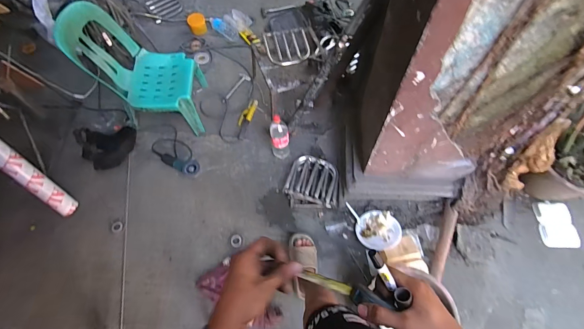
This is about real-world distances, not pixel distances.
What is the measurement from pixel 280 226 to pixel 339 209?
1.065 ft

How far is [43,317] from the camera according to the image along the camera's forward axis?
1486 mm

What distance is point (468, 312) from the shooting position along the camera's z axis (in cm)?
143.9

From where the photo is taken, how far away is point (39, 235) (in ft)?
5.362

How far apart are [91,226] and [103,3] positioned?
1.182 metres

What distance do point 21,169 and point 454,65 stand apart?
1793 mm

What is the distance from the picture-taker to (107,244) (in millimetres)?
1594

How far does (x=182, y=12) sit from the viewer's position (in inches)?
91.78

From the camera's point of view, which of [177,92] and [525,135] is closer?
[525,135]

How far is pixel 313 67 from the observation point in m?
2.099

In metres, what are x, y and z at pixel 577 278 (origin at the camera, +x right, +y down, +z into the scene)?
(1.363, 0.541, 1.479)

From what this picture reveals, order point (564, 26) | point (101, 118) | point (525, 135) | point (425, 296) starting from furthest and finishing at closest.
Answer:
point (101, 118), point (525, 135), point (564, 26), point (425, 296)

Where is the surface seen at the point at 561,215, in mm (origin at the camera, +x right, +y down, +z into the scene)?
(1383, 258, 1588)

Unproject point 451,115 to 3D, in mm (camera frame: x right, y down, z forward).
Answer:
(554, -170, 1076)

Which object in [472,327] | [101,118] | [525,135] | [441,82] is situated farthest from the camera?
[101,118]

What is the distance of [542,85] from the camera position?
93.8 centimetres

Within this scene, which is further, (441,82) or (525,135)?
(525,135)

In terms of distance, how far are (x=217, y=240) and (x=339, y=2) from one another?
77.35 inches

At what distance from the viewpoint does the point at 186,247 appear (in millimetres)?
1583

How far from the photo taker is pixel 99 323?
1.433 m

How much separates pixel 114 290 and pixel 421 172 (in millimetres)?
1538

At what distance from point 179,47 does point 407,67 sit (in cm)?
180.8

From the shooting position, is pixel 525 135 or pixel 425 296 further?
pixel 525 135
